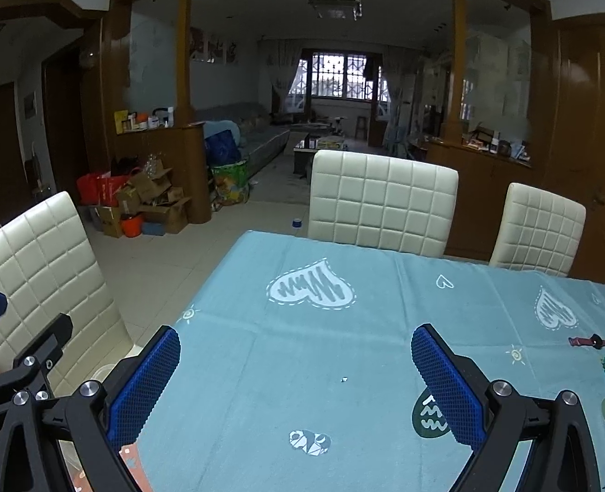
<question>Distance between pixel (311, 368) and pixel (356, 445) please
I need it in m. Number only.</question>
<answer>0.136</answer>
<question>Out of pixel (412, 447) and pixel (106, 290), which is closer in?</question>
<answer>pixel (412, 447)</answer>
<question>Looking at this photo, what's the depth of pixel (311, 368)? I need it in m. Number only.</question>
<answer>0.385</answer>
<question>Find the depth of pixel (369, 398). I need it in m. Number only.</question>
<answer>0.342</answer>
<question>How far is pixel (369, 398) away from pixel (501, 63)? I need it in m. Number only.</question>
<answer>2.520</answer>
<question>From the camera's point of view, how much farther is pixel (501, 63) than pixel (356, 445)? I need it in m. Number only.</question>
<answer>1.200</answer>
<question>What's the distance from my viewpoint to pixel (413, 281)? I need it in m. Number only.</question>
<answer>0.569</answer>
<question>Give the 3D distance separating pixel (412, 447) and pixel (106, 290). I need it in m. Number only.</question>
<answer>0.739</answer>
